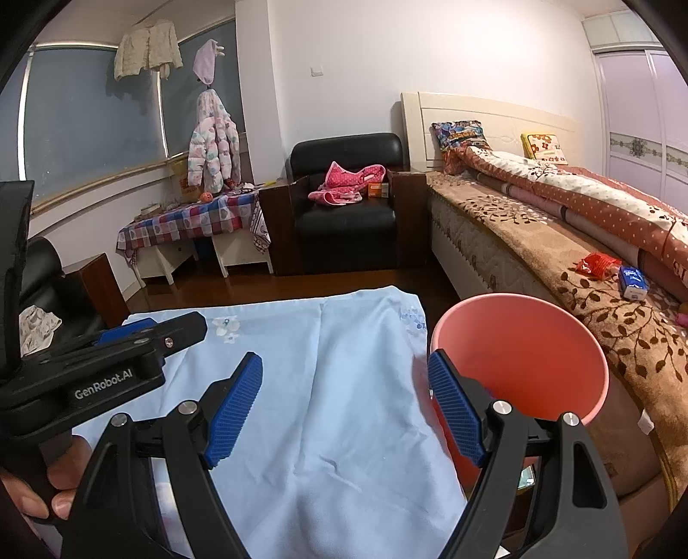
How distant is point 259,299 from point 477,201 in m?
1.18

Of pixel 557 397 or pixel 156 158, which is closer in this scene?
pixel 557 397

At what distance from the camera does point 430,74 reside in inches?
58.05

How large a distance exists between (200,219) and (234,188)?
38.4cm

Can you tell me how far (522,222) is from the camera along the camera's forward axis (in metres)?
0.64

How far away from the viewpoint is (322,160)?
169.5 centimetres

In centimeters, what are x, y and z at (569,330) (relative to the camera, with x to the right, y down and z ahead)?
(29.5, 6.1, 25.4)

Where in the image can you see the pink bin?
(598, 370)

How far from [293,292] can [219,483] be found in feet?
4.18

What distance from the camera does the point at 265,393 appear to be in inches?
10.71

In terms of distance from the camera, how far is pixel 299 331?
356mm

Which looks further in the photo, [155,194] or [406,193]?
[155,194]

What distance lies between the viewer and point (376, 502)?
0.16 metres

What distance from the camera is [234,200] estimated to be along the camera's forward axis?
138.9cm

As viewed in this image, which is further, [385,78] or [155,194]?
[155,194]

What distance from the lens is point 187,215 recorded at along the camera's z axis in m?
1.42

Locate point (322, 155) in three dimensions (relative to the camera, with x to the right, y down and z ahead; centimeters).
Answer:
(-15.9, -89.2, 169.4)

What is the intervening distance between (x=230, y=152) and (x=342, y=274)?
119.6 centimetres
